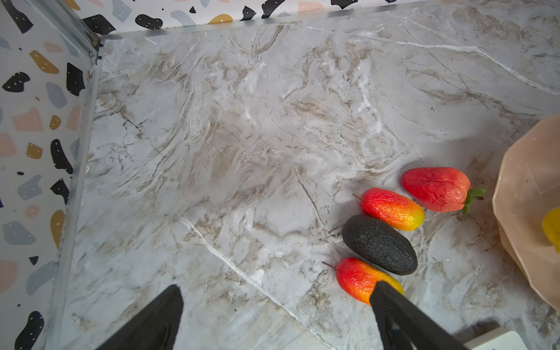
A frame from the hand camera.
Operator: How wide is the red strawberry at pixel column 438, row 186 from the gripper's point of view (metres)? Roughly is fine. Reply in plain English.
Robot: Roughly 0.05 metres.
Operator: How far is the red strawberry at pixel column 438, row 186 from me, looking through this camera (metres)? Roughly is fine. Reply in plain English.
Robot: That's 0.25 metres.
